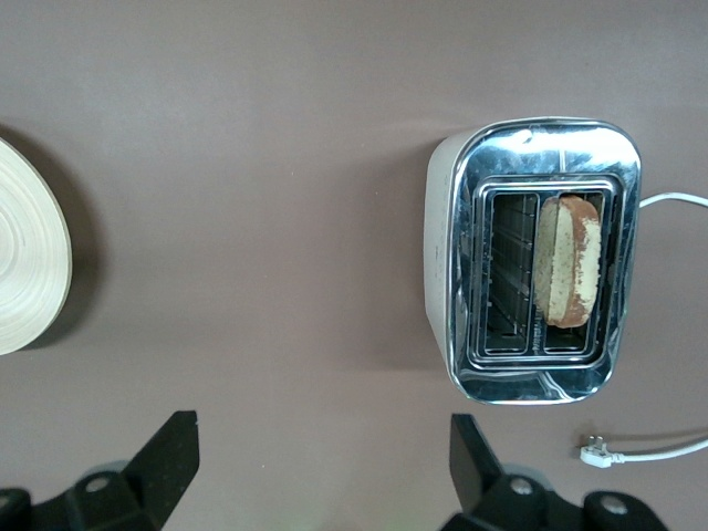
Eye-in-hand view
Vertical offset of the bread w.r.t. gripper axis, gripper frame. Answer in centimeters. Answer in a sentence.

In the end effector frame, the vertical misalignment between the approach axis and the bread is 5.9 centimetres up.

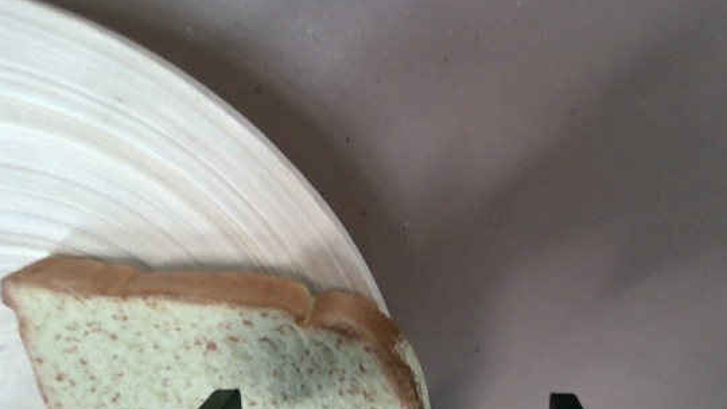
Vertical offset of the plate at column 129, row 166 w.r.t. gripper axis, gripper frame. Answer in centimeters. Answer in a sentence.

In the end effector frame, the vertical misalignment between the approach axis and the plate is 7.5 centimetres up.

